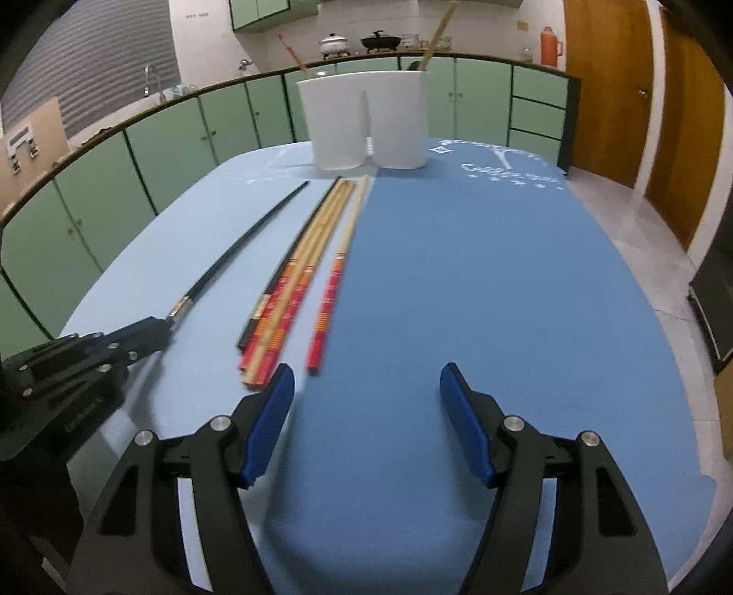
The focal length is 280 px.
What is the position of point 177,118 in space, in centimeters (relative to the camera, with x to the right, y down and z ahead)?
(-102.5, -97.9, 101.3)

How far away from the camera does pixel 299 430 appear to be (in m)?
0.12

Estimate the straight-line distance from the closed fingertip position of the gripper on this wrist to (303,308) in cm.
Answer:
6.3

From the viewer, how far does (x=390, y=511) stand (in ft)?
0.29

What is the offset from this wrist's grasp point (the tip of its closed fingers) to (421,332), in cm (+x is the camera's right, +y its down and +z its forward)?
(2.8, -1.9, 1.8)

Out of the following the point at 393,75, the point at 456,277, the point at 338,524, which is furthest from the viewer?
the point at 393,75

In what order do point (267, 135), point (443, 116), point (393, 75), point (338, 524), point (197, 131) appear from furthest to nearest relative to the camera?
1. point (267, 135)
2. point (443, 116)
3. point (197, 131)
4. point (393, 75)
5. point (338, 524)

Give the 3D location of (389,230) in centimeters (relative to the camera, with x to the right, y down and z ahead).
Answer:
(1.8, -5.5, 21.7)

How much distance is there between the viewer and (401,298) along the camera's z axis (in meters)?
0.17

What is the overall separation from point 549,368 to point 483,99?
6.275ft

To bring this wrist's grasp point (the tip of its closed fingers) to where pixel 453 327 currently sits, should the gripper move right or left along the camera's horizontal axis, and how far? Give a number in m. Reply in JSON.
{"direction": "right", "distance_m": 0.046}

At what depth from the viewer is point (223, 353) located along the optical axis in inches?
5.82

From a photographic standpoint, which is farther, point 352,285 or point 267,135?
point 267,135

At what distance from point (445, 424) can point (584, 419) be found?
0.244 ft

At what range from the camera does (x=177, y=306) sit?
0.17 metres

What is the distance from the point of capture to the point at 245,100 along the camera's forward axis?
1.42 m

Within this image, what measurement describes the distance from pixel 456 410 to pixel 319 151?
0.33m

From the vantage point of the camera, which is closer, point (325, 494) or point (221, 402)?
point (325, 494)

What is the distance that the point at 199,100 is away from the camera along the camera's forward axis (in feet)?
3.56

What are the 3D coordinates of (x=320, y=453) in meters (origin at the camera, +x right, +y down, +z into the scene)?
(-0.020, 0.066, 0.107)

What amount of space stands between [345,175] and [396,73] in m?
0.14

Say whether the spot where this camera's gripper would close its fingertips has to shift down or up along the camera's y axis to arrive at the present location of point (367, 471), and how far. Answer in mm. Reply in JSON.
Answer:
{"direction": "down", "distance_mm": 34}

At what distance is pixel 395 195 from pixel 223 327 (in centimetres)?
19.5

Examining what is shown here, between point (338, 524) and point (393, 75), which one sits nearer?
point (338, 524)

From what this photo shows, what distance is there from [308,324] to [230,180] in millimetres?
327

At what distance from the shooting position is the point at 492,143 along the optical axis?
1547 millimetres

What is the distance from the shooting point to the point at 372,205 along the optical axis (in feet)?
0.81
